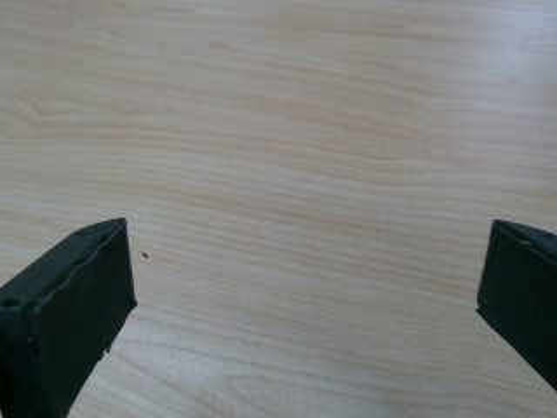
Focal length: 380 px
pixel (108, 100) depth from viewpoint (inches): 9.4
sensor-to-pixel (220, 154) distance (inches): 7.9
pixel (108, 100) / pixel (267, 392) distance (inches): 7.9
pixel (331, 276) range from camera (inches): 6.0
camera range to pixel (80, 47) (inches): 11.2
